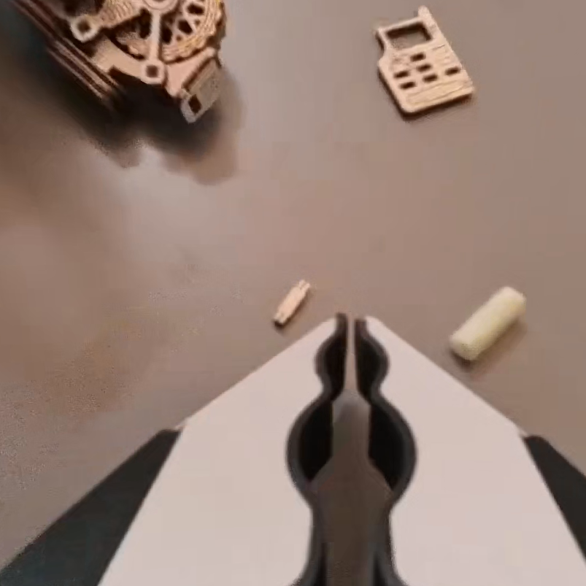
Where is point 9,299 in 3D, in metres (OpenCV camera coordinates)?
(-0.076, 0.004, 0.170)

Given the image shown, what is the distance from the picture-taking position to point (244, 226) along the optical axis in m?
0.184

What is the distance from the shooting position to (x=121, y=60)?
18.4cm

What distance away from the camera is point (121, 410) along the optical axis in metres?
0.160

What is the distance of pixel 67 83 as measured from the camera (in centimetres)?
19.9

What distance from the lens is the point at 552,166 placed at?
0.667 ft

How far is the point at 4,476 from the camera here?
151mm

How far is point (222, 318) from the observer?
17.2cm

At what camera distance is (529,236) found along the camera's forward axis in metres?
0.191

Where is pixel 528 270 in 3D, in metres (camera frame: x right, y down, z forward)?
(0.077, -0.006, 0.186)

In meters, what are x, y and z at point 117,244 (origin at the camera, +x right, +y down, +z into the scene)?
(-0.050, -0.012, 0.179)

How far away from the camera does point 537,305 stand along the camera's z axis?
0.182 m
